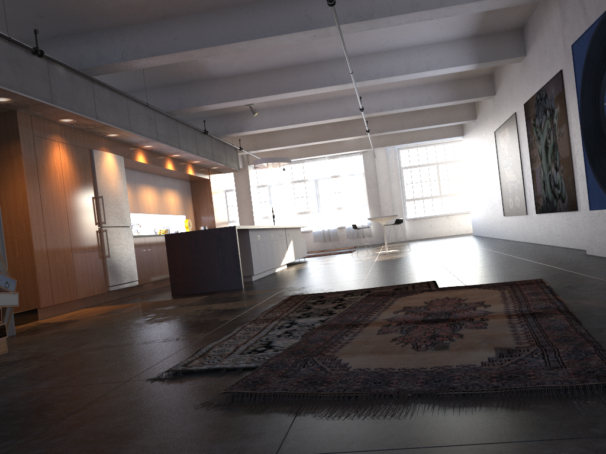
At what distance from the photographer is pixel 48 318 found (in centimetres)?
690

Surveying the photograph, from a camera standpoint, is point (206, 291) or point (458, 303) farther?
point (206, 291)

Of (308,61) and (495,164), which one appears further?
(495,164)

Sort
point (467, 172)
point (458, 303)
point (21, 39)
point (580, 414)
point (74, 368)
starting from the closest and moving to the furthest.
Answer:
point (580, 414) → point (74, 368) → point (458, 303) → point (21, 39) → point (467, 172)

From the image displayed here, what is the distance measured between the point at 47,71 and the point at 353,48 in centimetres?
514

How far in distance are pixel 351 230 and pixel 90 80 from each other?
14.5 meters

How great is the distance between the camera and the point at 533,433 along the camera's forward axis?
162cm

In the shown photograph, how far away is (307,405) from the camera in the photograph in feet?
7.02

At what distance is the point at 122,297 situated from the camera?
8849mm

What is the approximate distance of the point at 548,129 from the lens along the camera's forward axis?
28.6ft

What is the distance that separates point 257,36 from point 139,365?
5.33m

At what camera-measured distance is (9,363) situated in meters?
3.88

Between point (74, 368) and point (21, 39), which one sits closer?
point (74, 368)

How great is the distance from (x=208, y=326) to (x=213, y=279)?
3468mm

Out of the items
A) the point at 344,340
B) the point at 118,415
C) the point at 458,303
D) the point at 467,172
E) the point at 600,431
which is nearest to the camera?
the point at 600,431

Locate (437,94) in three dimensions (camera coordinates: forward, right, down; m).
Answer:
(12.60, 2.70, -3.46)

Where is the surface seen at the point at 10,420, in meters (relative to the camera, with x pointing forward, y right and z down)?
(2.42, -1.45, 0.84)

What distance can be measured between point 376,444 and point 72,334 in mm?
4313

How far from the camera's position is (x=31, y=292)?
22.1 ft

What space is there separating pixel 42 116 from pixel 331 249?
1487 centimetres

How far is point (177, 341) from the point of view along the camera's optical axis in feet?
13.1

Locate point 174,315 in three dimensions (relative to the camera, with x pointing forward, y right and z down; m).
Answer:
(5.63, -1.62, 0.83)

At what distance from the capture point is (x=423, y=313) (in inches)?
151
